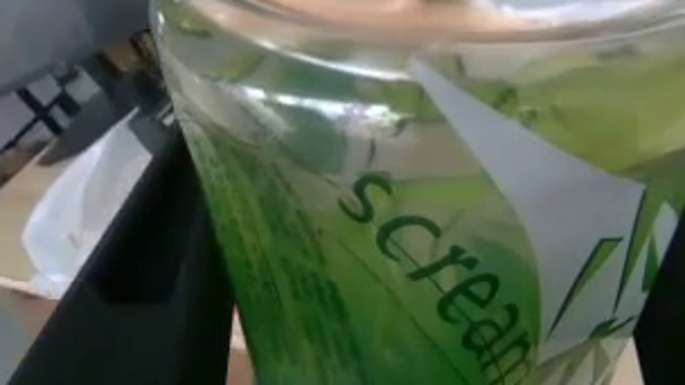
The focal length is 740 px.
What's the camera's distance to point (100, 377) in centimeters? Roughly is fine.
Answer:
Depth: 8 centimeters.
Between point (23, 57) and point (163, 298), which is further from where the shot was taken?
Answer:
Point (23, 57), by depth.
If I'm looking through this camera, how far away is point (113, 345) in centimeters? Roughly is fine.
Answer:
It's 8 centimeters away.
